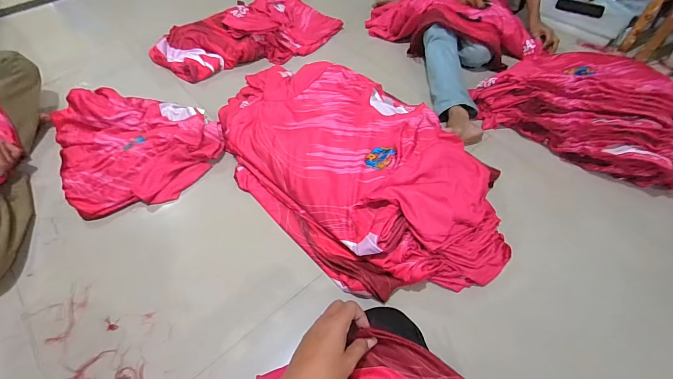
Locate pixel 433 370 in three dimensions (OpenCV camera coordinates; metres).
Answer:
(0.150, 0.281, 0.518)

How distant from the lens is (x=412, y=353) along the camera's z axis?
0.51 metres

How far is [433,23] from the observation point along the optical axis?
1.16 meters

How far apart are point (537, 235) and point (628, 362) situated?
0.54 m

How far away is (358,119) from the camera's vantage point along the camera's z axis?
89.5 centimetres

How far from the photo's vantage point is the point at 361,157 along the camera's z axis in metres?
0.84

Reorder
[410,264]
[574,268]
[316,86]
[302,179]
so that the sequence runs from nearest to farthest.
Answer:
[410,264]
[302,179]
[316,86]
[574,268]

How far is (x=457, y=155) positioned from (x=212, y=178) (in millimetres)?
643

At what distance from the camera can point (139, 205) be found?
85.8 cm

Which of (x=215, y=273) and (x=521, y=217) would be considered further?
(x=521, y=217)

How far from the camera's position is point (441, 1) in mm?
1207

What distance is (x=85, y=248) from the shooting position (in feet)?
2.57

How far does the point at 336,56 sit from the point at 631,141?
1.09 meters

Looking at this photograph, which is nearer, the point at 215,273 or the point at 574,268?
the point at 215,273

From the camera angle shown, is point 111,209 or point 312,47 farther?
point 312,47

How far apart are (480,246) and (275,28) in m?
1.09

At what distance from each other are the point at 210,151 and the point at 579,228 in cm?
115.2

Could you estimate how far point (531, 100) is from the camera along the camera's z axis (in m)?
0.93

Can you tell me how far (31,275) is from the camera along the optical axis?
2.437 feet

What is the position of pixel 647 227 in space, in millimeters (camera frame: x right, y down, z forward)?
(927, 114, 994)

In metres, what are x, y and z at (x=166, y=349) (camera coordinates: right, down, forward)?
(-0.334, 0.314, 0.654)

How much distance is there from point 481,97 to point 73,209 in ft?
3.90

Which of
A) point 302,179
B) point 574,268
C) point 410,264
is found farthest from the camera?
point 574,268
